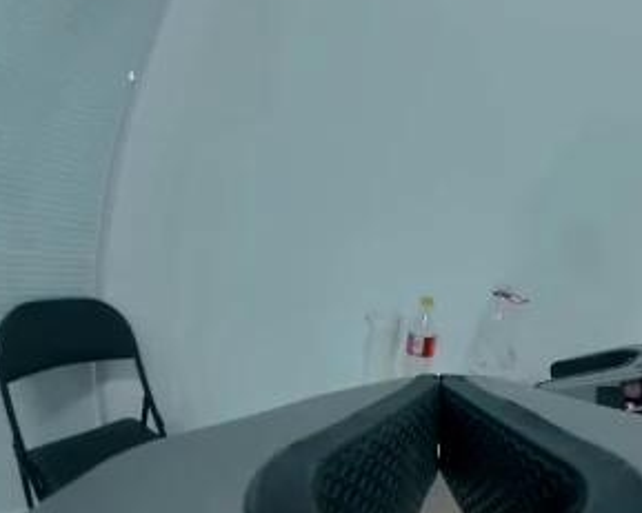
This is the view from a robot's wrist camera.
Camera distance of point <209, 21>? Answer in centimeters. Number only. 116.0
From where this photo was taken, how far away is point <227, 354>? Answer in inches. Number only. 43.2
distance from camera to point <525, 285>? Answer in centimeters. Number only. 59.7
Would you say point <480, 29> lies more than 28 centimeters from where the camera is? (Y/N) Y
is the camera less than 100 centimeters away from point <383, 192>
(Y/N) Y
